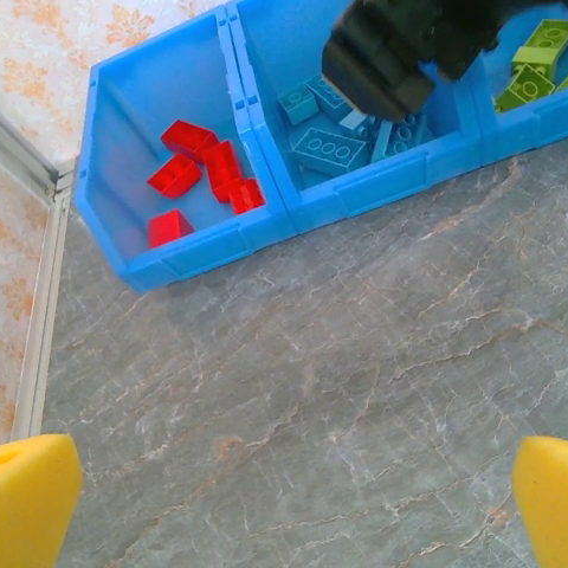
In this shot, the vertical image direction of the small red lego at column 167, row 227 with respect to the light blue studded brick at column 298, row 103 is down.
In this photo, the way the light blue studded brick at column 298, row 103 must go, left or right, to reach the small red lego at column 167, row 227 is left.
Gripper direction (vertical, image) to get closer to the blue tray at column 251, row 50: up.
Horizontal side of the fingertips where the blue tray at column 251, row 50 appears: left
